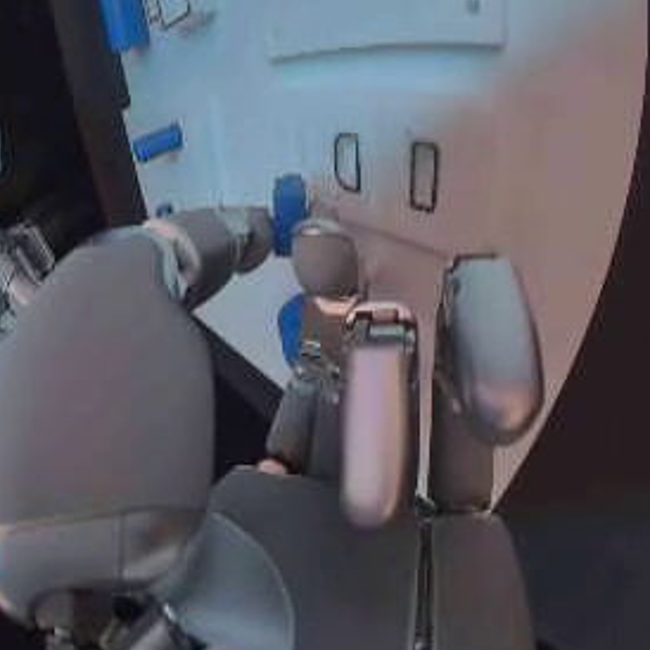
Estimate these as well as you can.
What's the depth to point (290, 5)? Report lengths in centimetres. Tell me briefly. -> Around 11.5 cm.
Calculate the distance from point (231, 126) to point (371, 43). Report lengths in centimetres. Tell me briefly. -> Roughly 10.3 cm.
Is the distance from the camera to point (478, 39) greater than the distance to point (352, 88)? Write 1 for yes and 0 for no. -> 0
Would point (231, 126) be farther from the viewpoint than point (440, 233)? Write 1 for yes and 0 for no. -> 1
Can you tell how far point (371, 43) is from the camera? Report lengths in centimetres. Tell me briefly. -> Somewhere near 10.7 cm.
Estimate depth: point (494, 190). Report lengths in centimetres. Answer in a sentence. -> The camera is 11.5 cm from point (494, 190).
